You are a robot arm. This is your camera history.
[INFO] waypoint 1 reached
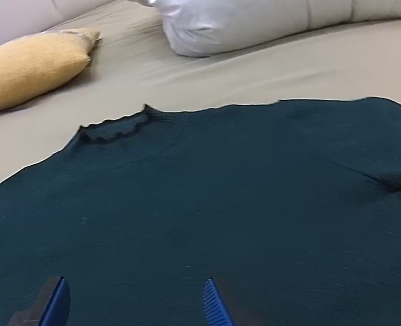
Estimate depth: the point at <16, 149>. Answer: 44.0 cm.
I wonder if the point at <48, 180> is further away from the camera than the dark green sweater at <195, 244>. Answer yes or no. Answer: Yes.
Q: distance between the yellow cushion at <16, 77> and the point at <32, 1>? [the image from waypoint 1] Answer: 123.6 cm.
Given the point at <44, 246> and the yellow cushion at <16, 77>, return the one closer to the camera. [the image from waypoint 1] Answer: The point at <44, 246>.
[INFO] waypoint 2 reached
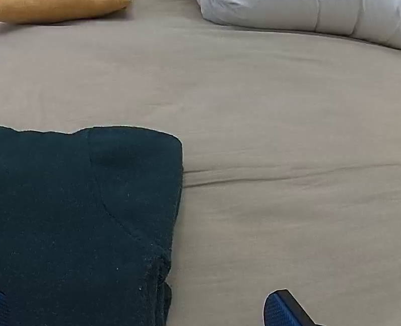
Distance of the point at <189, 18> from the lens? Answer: 68.3 cm.
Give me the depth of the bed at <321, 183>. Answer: 29.9 cm.
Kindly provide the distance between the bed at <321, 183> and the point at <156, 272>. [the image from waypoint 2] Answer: 19.2 cm.
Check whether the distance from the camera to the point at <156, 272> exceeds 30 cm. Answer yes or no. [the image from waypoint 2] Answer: No.
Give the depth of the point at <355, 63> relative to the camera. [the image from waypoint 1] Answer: 43.3 cm.
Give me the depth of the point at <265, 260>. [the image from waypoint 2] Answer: 23.0 cm.
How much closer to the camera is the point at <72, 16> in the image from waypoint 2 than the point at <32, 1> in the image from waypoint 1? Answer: 76.5 cm.
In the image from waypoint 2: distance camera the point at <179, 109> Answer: 37.4 cm.
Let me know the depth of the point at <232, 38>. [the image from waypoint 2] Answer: 58.0 cm.
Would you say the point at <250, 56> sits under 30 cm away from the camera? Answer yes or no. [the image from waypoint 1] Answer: No.
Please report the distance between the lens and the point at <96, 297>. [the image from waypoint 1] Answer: 21.7 cm.
